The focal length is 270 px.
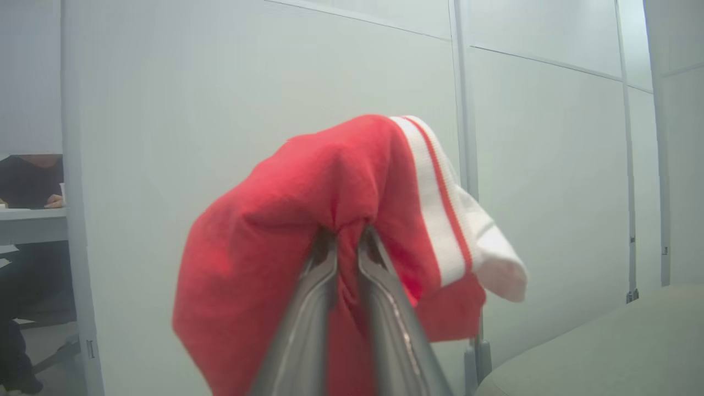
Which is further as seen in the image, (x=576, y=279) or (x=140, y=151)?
(x=576, y=279)

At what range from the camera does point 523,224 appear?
2.943ft

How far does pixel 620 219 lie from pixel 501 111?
85.4 cm

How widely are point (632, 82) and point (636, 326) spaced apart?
1070mm

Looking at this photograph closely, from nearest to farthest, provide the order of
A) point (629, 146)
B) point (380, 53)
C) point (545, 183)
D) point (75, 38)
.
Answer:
point (75, 38)
point (380, 53)
point (545, 183)
point (629, 146)

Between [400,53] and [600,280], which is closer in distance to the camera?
[400,53]

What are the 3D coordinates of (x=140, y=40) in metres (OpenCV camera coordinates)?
(-0.385, -0.275, 0.479)

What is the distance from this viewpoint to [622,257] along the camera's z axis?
1160 mm

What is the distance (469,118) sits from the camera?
2.663 feet

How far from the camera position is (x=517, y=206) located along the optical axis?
2.906 feet

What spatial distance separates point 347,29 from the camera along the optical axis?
0.642 metres

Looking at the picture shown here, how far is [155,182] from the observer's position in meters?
0.496

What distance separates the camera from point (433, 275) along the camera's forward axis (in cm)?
7.9

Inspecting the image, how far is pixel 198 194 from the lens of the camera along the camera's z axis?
0.525m

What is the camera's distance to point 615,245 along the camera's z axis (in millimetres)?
1130

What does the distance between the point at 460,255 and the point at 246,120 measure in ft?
1.841

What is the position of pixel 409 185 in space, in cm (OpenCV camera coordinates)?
(1.9, -0.2, 8.6)

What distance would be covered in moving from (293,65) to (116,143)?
0.370m

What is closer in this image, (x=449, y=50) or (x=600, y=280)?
(x=449, y=50)

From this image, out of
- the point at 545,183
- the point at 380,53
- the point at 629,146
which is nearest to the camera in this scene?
the point at 380,53

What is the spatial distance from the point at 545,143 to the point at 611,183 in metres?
0.480

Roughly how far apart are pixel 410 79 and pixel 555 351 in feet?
2.411

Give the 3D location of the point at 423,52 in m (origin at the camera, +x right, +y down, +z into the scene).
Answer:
(0.200, -0.378, 0.735)
